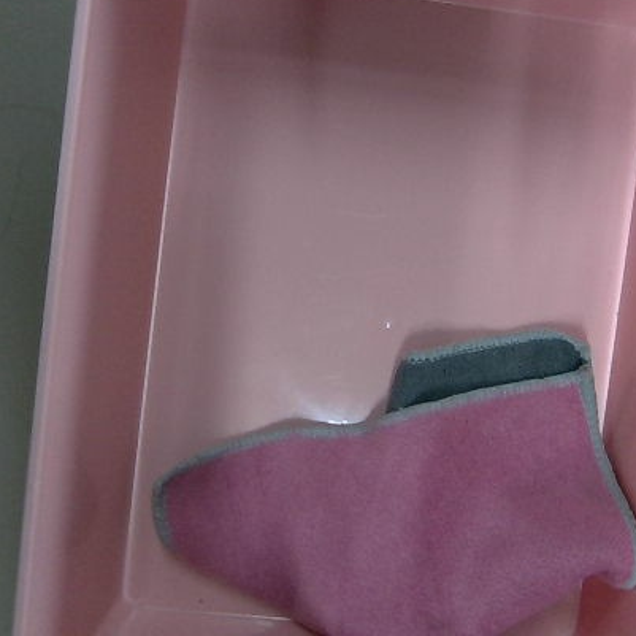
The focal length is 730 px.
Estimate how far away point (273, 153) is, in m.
0.346
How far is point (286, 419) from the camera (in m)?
0.352
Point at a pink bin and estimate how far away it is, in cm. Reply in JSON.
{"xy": [386, 116], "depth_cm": 34.8}
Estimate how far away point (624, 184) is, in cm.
35.8
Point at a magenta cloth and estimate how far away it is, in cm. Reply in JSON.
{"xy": [449, 516], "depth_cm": 32.7}
